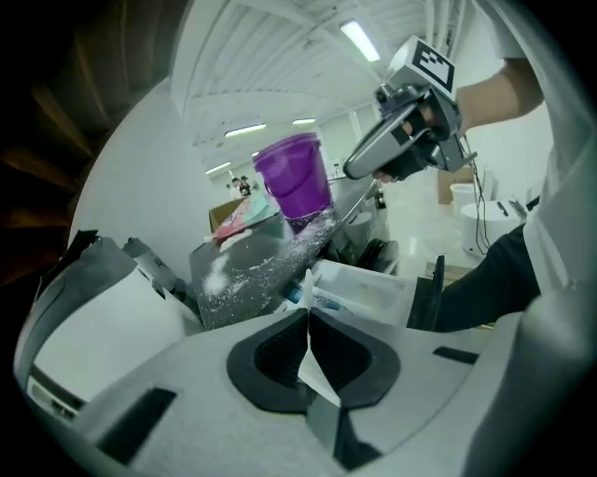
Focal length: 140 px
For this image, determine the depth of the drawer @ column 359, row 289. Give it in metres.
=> Approximately 0.178 m
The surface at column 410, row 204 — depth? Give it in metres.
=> Approximately 2.112 m
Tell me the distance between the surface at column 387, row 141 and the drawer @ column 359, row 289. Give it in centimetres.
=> Approximately 18.1 cm
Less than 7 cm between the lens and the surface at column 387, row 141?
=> No
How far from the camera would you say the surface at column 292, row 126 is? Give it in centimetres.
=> Approximately 429.9 cm
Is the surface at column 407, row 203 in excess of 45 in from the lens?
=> Yes
